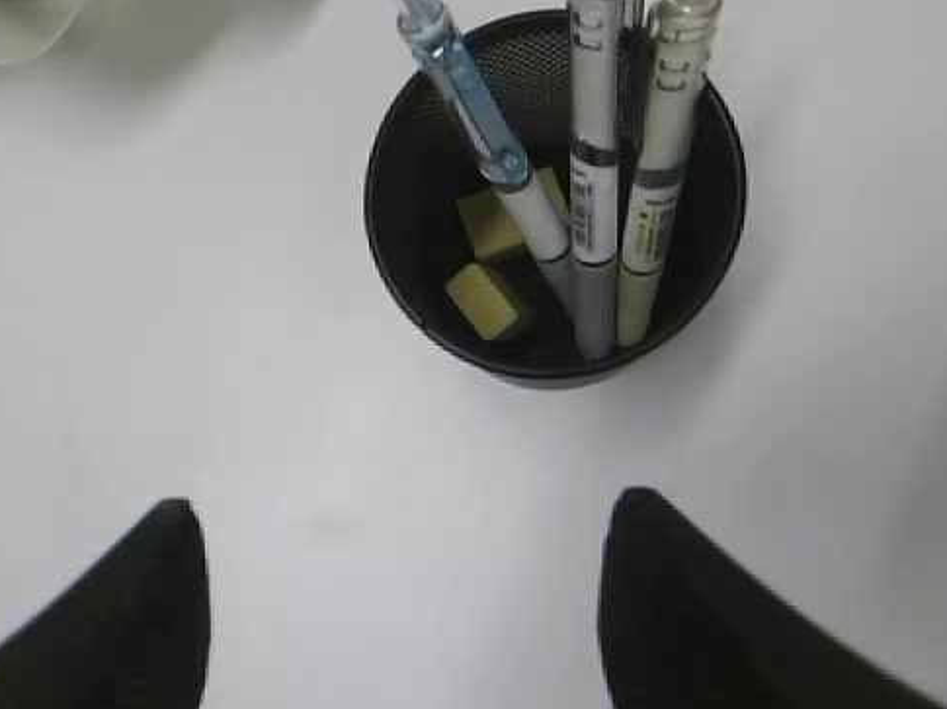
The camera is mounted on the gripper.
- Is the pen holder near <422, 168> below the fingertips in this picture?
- No.
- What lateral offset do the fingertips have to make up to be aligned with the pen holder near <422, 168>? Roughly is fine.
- 7 mm right.
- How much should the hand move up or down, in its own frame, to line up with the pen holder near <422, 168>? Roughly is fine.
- 18 mm up.
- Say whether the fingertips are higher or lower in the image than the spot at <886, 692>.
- Higher.
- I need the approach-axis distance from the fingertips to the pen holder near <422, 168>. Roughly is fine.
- 145 mm.
